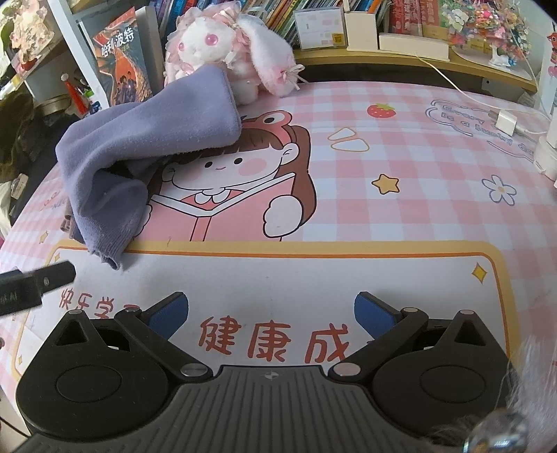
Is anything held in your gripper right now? No, the gripper is open and empty.
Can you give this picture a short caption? An open black gripper above a cartoon-printed table covering, with a crumpled greyish-purple cloth nearby.
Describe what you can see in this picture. A black two-fingered gripper is over a table covered with a pink checked, cartoon-printed mat, with a crumpled greyish-purple cloth at the left and a plush toy, books and a wooden shelf at the back.
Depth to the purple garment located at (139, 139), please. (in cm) Approximately 22.1 centimetres.
